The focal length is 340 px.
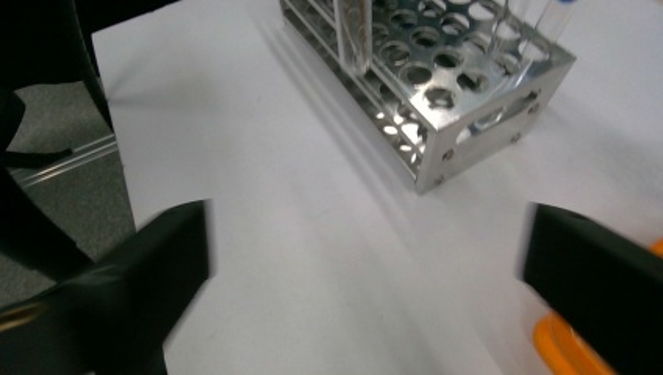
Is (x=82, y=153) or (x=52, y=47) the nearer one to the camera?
(x=52, y=47)

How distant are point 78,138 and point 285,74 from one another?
125.3cm

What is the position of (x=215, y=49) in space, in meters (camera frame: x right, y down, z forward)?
(-0.120, -0.143, 0.349)

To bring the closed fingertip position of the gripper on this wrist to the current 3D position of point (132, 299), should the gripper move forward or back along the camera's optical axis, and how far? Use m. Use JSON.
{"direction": "back", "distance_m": 0.052}

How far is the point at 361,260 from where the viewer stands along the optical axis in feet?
0.75

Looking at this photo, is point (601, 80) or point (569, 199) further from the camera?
point (601, 80)

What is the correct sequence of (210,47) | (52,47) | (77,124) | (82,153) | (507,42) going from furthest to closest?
(77,124)
(82,153)
(52,47)
(210,47)
(507,42)

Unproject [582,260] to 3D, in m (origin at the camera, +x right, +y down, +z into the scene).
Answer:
(0.053, 0.015, 0.071)

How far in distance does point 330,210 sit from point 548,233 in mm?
176

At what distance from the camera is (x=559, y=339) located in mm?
157

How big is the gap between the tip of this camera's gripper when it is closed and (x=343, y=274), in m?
0.12

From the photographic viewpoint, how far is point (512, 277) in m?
0.21

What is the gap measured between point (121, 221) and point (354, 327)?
1.06m

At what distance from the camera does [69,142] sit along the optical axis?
121.5 cm

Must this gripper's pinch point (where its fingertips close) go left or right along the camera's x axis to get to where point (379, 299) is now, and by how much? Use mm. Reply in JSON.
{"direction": "right", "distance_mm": 21}

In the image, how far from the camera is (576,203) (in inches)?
9.07

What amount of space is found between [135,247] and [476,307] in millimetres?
198

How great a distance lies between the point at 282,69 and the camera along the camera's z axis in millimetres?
325

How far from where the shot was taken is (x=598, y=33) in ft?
1.00

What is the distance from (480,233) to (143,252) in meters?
0.21

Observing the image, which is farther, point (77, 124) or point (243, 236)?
point (77, 124)

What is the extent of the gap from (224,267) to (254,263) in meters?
0.02

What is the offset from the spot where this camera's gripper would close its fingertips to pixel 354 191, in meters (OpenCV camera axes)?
(0.008, -0.004, 0.141)

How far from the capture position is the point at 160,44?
0.36 m

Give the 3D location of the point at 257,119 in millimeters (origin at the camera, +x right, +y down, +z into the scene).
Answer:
(-65, -59, 298)

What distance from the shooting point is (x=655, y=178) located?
0.766ft

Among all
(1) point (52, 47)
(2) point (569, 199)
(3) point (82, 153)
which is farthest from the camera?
(3) point (82, 153)
